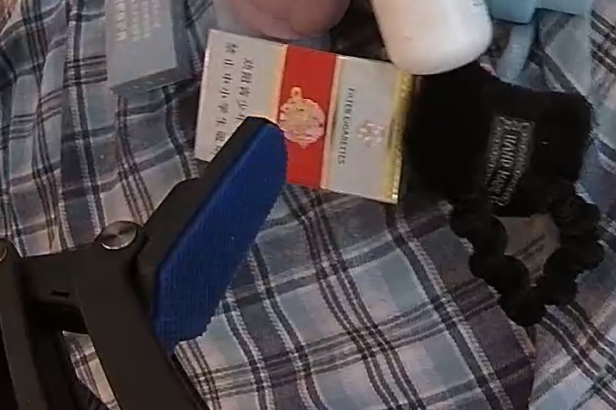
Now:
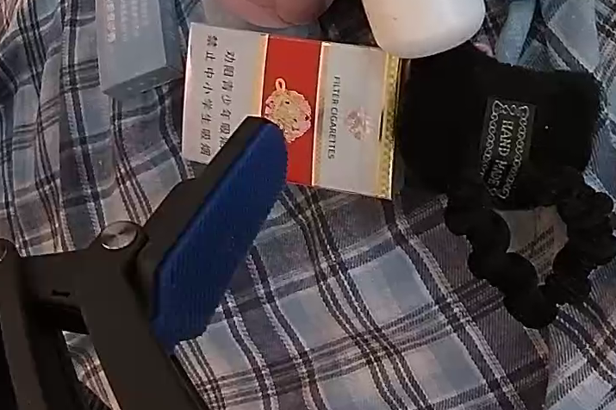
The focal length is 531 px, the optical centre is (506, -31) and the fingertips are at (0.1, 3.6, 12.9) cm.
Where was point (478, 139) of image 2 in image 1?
[483, 151]
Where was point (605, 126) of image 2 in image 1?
[594, 144]
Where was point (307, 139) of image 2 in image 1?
[319, 144]
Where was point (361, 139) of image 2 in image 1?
[371, 147]
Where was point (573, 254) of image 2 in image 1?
[564, 258]
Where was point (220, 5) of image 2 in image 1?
[234, 13]
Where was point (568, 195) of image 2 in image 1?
[562, 203]
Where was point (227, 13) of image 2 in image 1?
[240, 21]
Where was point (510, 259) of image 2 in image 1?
[507, 261]
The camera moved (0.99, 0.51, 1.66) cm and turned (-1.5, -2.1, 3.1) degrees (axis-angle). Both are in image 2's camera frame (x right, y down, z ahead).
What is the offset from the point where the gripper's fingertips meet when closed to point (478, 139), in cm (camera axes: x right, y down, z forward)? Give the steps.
Same point in image 1: (483, 151)
Lens distortion: small
Corrected for the turn = (483, 151) rotated by (1.5, 2.1, -3.1) degrees = (512, 136)
Parallax in x = 512 - 478 = 34 px
Pixels from centre = 512 - 506 = 6 px
Depth = (focal length * move right - pixels from centre * move ahead) / parallax = (531 * 0.99 - 6 * 1.66) / 34 = (525.69 - 9.96) / 34 = 515.73 / 34 = 15.2 cm
Right of the camera = (x - centre x) * depth / focal length = (478 - 506) * 15.2 / 531 = -0.8 cm
Down from the camera = (y - centre y) * depth / focal length = (139 - (-31)) * 15.2 / 531 = 4.9 cm
From the fingertips = (right, down, depth) - fingertips = (-0.8, 4.9, 15.2) - (0.1, 3.6, 12.9) = (-0.9, 1.3, 2.3) cm
Between the fingers? no
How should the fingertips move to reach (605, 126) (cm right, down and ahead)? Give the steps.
Same point in image 1: (594, 144)
Lens distortion: small
Corrected for the turn = (594, 144) rotated by (1.5, 2.1, -3.1) degrees = (622, 124)
Parallax in x = 622 - 605 = 17 px
Pixels from centre = 622 - 506 = 116 px
Depth = (focal length * move right - pixels from centre * move ahead) / parallax = (531 * 0.99 - 116 * 1.66) / 17 = (525.69 - 192.56) / 17 = 333.13 / 17 = 19.6 cm
Right of the camera: about 3.8 cm
Down from the camera: about 6.0 cm
From the fingertips = (right, down, depth) - fingertips = (3.8, 6.0, 19.6) - (0.1, 3.6, 12.9) = (3.7, 2.4, 6.7) cm
Between the fingers? no
